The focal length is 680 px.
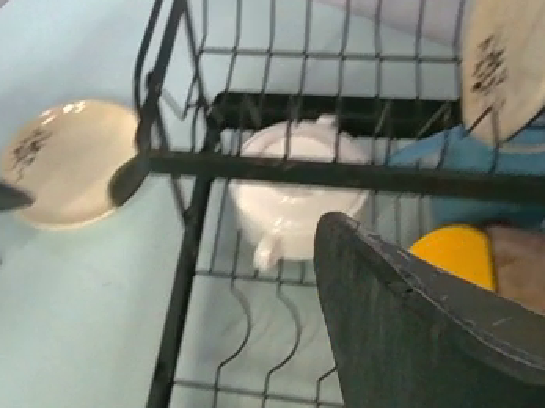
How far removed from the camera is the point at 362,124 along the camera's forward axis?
0.590 metres

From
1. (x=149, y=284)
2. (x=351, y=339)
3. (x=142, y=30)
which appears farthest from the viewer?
(x=142, y=30)

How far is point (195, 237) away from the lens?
52.3 cm

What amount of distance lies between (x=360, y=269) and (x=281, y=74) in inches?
23.05

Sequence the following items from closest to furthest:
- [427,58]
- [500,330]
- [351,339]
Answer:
1. [500,330]
2. [351,339]
3. [427,58]

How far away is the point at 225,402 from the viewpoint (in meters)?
0.488

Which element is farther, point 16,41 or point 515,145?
point 16,41

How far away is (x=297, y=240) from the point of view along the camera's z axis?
20.40 inches

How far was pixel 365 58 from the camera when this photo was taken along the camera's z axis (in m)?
0.650

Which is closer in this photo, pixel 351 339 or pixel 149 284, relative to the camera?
pixel 351 339

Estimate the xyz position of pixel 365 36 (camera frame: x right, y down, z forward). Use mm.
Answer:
(93, -174, 718)

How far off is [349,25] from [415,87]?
0.107 meters

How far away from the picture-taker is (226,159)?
323 mm

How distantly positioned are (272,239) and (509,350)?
0.434 metres

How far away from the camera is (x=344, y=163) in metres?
0.318

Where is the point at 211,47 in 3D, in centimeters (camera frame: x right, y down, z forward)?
(-6.6, -16.7, 71.6)

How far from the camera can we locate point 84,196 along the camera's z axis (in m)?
0.613

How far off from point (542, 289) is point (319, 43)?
387mm

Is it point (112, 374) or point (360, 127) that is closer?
point (112, 374)

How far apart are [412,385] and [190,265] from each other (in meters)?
0.419

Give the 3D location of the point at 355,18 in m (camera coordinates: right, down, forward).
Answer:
(0.086, -0.199, 0.735)

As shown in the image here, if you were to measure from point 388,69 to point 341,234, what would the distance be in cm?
58.2

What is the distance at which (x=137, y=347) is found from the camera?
0.534 m
